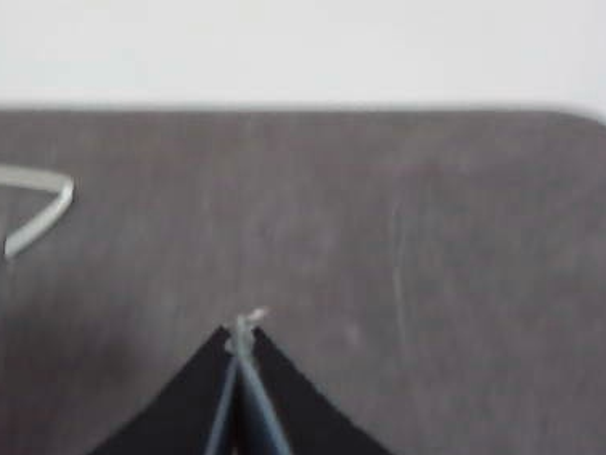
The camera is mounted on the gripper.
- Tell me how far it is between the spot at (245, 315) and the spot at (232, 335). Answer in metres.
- ~0.293 metres
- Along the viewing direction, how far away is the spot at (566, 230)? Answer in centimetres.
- It's roughly 53.5 centimetres from the lens.
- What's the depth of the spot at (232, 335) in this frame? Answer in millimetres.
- 126 millimetres, roughly.
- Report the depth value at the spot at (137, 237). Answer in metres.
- The camera is 0.493 metres from the spot at (137, 237).
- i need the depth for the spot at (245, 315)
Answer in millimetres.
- 417 millimetres from the camera.
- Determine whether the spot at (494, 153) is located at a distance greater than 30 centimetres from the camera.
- yes
